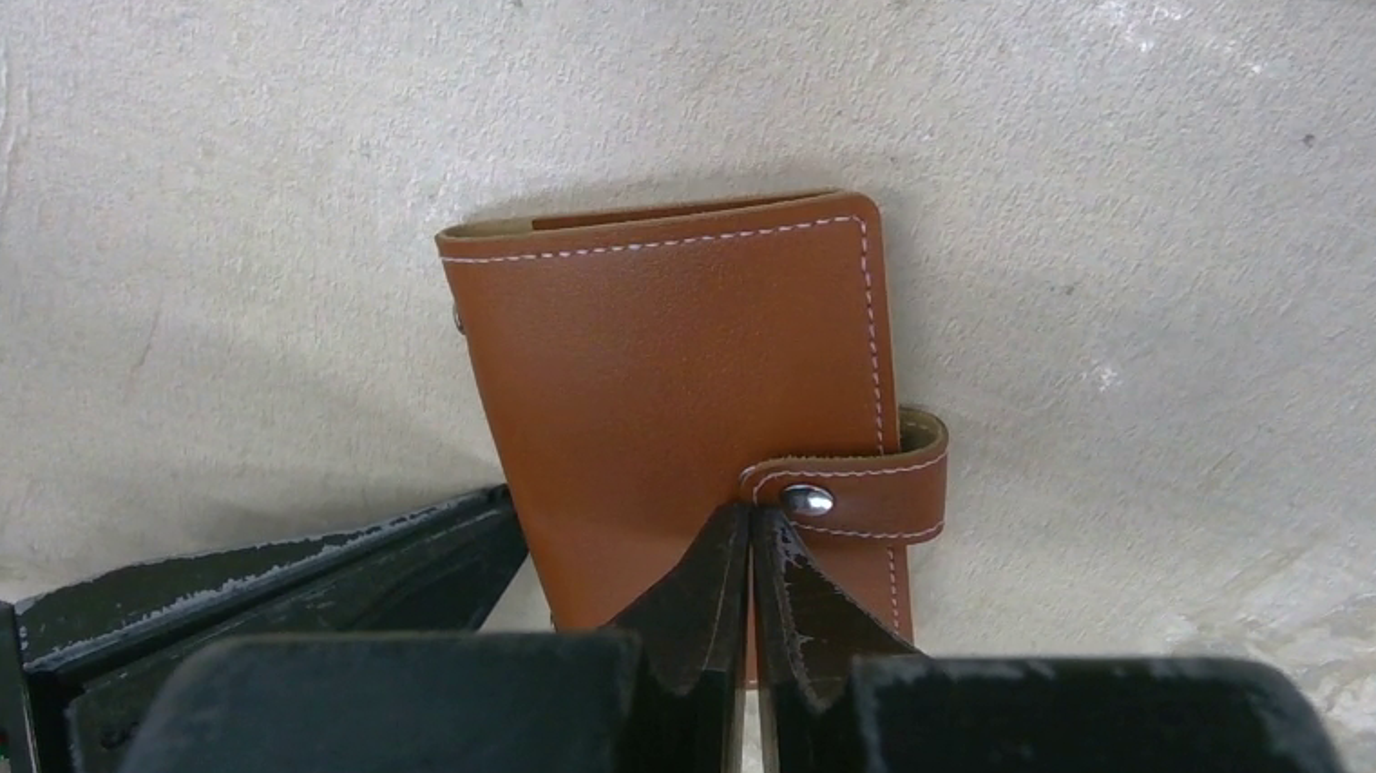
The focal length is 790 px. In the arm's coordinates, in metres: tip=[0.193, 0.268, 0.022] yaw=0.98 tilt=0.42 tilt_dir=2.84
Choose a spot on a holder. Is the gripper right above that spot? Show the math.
Holder: at (678, 381)
Where the gripper would land: (763, 482)
Error right in the image ~ -0.014 m
Error up in the image ~ 0.029 m
Image right, in the arm's axes = (cos(yaw), sin(yaw)) = (cos(0.98), sin(0.98)) = (0.557, 0.830)
Image up, in the arm's axes = (-sin(yaw), cos(yaw)) = (-0.830, 0.557)
Move = error right * image right + error up * image up = -0.014 * (0.557, 0.830) + 0.029 * (-0.830, 0.557) = (-0.032, 0.005) m
New position = tip + move = (0.193, 0.268) + (-0.032, 0.005) = (0.161, 0.273) m
Distance to move = sqrt((-0.032)**2 + 0.005**2) = 0.032 m
Lined up (within 0.02 m)? 0.032 >= 0.02, so no
